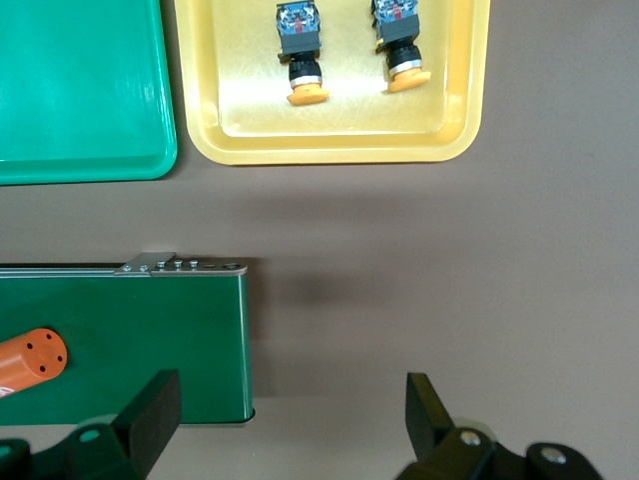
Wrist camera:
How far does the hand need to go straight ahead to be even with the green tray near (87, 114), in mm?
225 mm.

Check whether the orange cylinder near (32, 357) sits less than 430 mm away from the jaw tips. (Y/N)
Y.

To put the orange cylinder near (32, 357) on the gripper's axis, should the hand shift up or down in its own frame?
Down.

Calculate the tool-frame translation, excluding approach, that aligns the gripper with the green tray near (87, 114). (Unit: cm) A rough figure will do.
Left: 21 cm, up: 16 cm.

